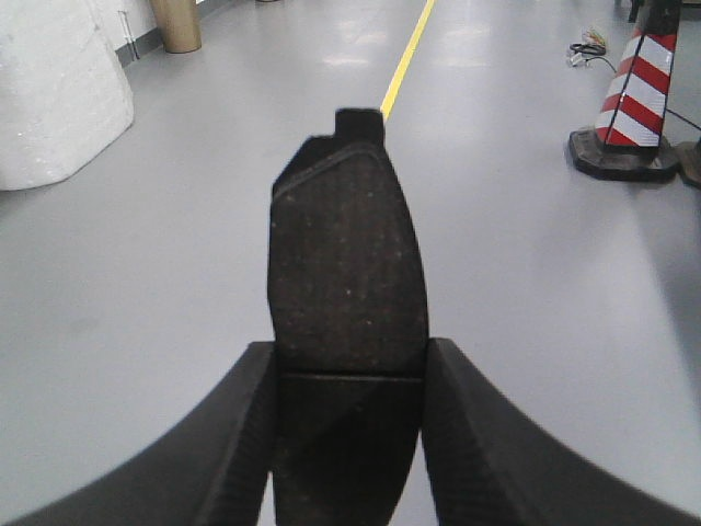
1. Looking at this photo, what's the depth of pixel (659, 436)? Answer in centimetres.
123.1 centimetres.
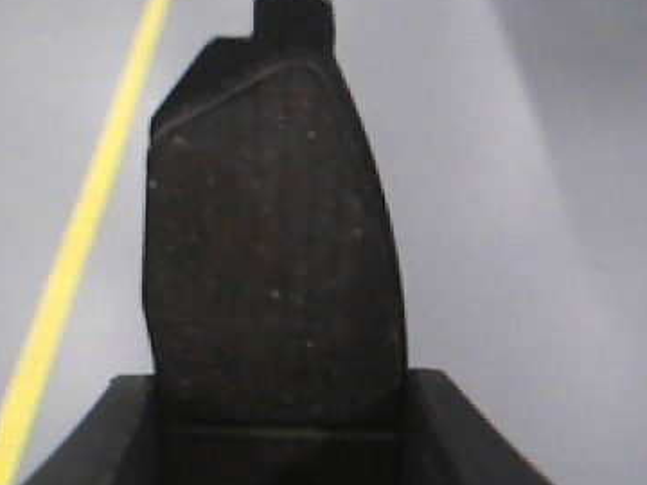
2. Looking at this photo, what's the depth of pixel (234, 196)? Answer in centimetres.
12.4 centimetres.
